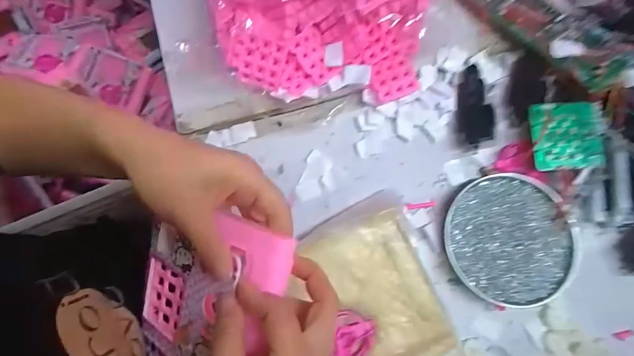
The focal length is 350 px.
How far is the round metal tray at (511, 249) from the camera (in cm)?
37.2
